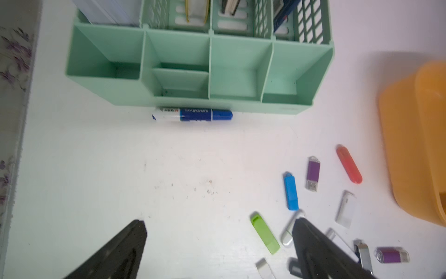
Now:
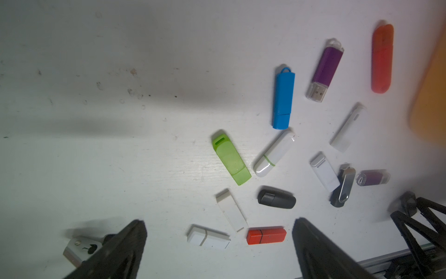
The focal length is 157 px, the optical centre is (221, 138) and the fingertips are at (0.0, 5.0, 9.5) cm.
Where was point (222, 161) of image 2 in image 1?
[258, 234]
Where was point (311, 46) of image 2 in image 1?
[300, 161]
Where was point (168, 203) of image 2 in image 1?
[223, 268]
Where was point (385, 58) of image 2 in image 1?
[350, 163]
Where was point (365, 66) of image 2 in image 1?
[339, 168]
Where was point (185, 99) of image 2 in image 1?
[234, 194]
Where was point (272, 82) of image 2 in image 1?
[282, 181]
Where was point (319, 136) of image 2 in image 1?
[325, 215]
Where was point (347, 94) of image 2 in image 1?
[334, 185]
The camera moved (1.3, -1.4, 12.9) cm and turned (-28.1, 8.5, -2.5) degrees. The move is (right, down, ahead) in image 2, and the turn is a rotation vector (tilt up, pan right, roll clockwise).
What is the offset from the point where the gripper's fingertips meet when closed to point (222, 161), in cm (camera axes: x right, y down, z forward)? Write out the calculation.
Same point in image 1: (258, 234)
Lens distortion: small, but non-square pixels can throw off triangulation
Estimated depth ≈ 15.7 cm
Right of the camera = (x − centre x) × depth ÷ focal length = (222 − 221) × 15.7 ÷ 157 = 0.1 cm
Down from the camera = (y − centre y) × depth ÷ focal length = (161 − 138) × 15.7 ÷ 157 = 2.3 cm
From the fingertips = (right, down, depth) − fingertips = (0.1, 2.3, 15.7) − (0.0, 5.0, 9.5) = (0.1, -2.7, 6.2) cm
Between the fingers? no
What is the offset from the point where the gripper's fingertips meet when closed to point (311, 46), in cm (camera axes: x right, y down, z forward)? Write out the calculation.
Same point in image 1: (300, 161)
Lens distortion: small, but non-square pixels can throw off triangulation
Estimated depth ≈ 14.6 cm
Right of the camera ≈ 8.5 cm
Down from the camera ≈ -8.0 cm
From the fingertips = (right, down, depth) − fingertips = (8.5, -8.0, 14.6) − (0.0, 5.0, 9.5) = (8.5, -13.0, 5.1) cm
Between the fingers? no
